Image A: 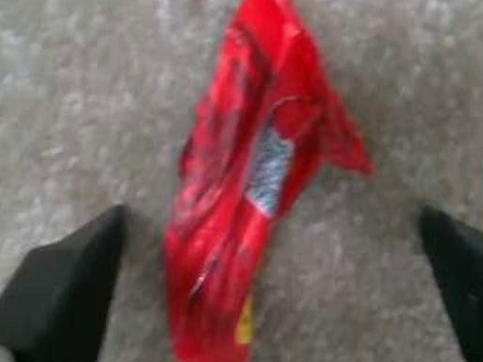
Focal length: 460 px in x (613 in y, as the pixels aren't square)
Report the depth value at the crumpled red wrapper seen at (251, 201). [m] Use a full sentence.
The camera sees the crumpled red wrapper seen at (251, 201) at a depth of 0.129 m.
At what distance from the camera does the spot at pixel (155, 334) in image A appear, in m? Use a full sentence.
Looking through the camera, the spot at pixel (155, 334) in image A is about 0.141 m away.
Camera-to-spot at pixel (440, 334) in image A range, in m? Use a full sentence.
The distance from the camera to the spot at pixel (440, 334) in image A is 0.140 m.
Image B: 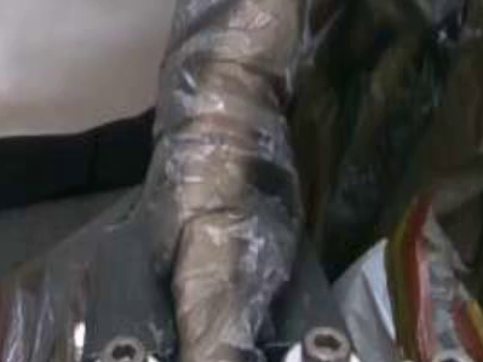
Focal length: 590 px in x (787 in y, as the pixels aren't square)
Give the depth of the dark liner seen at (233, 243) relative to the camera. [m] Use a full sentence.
The camera is separated from the dark liner seen at (233, 243) by 0.115 m.
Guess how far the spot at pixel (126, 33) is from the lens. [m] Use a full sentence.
The distance between the camera and the spot at pixel (126, 33) comes out to 0.257 m.
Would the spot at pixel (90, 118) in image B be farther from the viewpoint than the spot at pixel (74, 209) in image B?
no
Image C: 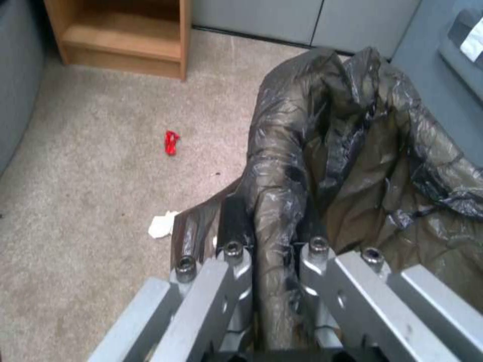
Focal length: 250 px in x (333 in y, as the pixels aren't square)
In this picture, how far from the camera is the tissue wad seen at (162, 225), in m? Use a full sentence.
From the viewpoint of this photo, the tissue wad seen at (162, 225) is 0.600 m away.
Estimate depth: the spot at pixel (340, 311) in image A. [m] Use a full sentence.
Along the camera's viewing axis, the spot at pixel (340, 311) in image A is 0.140 m out.
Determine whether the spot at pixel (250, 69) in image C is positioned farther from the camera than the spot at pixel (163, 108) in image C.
yes
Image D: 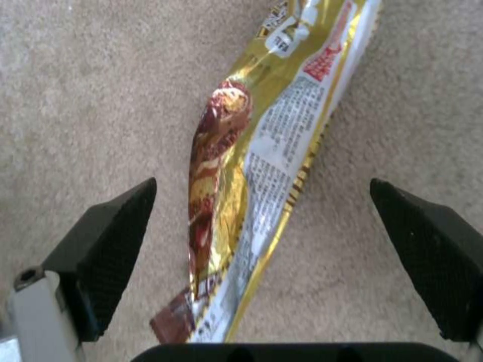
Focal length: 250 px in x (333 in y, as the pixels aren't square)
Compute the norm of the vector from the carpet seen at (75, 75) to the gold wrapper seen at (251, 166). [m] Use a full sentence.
From the carpet seen at (75, 75) to the gold wrapper seen at (251, 166) it is 0.154 m.
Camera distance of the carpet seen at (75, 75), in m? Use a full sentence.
The camera is separated from the carpet seen at (75, 75) by 0.192 m.
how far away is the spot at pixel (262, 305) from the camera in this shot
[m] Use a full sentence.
The spot at pixel (262, 305) appears at a camera distance of 0.167 m.
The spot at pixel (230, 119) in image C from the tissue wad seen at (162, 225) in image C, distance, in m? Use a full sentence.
As the crow flies, the spot at pixel (230, 119) in image C to the tissue wad seen at (162, 225) in image C is 0.387 m.
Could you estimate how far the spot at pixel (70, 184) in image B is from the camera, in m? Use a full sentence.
Measured from the camera, the spot at pixel (70, 184) in image B is 0.433 m away.
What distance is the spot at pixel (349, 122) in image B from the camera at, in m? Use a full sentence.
The camera is separated from the spot at pixel (349, 122) in image B by 0.179 m.
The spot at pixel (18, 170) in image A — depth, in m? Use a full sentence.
The spot at pixel (18, 170) in image A appears at a camera distance of 0.140 m.
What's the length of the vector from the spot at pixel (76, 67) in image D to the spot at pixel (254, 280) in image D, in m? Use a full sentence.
The actual distance between the spot at pixel (76, 67) in image D and the spot at pixel (254, 280) in image D is close to 0.181 m.
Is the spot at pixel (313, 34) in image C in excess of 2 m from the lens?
no
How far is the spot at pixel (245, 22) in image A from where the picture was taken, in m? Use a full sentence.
The spot at pixel (245, 22) in image A is at a depth of 0.135 m.
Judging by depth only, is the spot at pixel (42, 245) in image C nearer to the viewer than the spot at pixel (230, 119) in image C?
yes
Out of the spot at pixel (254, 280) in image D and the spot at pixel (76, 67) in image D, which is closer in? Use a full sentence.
Looking at the spot at pixel (254, 280) in image D and the spot at pixel (76, 67) in image D, what sits nearer the lens is the spot at pixel (254, 280) in image D.
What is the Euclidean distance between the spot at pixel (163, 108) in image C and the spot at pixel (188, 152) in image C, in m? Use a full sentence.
Measured point to point, the spot at pixel (163, 108) in image C and the spot at pixel (188, 152) in image C are 0.177 m apart.
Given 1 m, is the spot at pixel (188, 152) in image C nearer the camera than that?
yes
